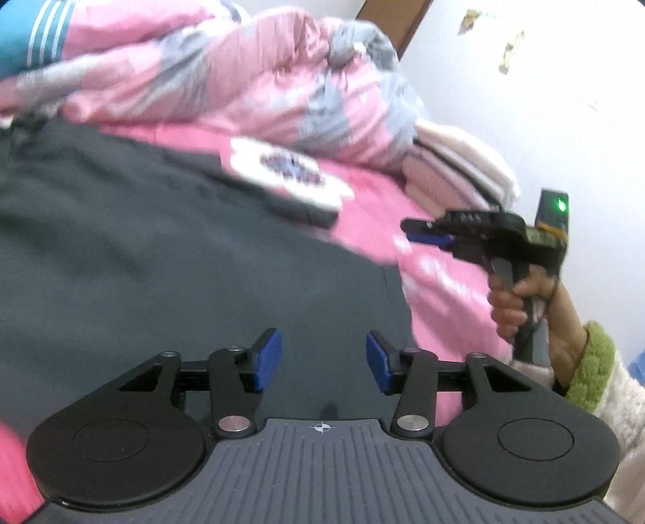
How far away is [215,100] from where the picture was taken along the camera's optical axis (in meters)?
0.506

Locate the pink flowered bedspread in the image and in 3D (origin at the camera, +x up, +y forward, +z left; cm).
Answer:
[435,282], at (-2.3, 38.6, -15.1)

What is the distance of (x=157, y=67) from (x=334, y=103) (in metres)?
0.393

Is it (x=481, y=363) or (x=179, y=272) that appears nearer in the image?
(x=481, y=363)

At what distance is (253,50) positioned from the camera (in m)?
0.497

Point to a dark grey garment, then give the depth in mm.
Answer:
(169, 258), 199 mm

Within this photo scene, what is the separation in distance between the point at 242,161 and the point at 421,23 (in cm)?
213.2

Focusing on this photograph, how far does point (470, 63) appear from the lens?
1.376 meters

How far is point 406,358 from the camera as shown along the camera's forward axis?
99 mm

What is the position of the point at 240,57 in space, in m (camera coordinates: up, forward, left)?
(0.411, 0.480, 0.165)

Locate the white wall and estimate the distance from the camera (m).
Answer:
[544,100], 1.083 m

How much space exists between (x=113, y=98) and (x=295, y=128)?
0.367 metres

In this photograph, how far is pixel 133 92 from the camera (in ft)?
1.211

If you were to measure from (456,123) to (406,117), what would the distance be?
100.2 centimetres

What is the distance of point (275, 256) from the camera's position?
0.878 ft

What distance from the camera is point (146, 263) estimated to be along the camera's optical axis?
0.606 feet

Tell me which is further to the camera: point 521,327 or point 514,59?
point 514,59

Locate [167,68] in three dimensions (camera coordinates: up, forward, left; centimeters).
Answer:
(34.1, 39.0, 26.9)

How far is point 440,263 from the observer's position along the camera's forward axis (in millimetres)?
449

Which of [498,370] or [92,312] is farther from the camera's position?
[92,312]
